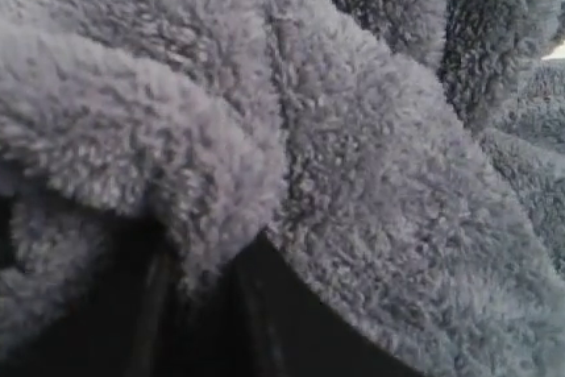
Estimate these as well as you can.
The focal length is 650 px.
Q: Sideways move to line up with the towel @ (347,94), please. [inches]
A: 1.1in right
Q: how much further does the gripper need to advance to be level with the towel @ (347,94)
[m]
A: 0.015m
